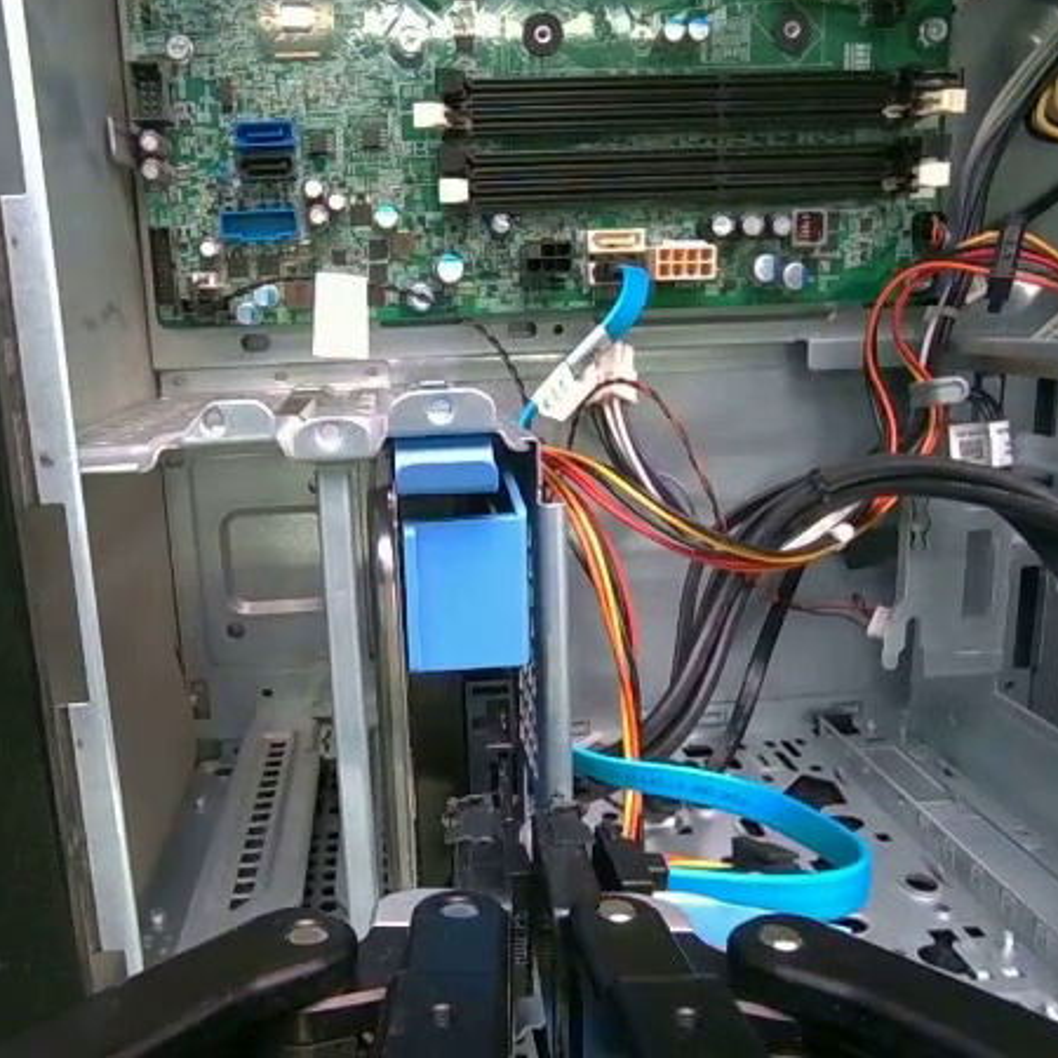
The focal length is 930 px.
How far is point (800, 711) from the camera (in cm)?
34.2
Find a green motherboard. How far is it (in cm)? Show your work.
Pixel: (290, 48)
Edge pixels: (132, 128), (939, 128)
Apparent size = 939 − 132 = 807 px
True size ≈ 24.3 cm
Distance = focal length × true size / apparent size = 930 × 24.3 / 807 = 28.0 cm
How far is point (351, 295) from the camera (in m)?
0.24
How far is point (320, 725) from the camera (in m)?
0.32
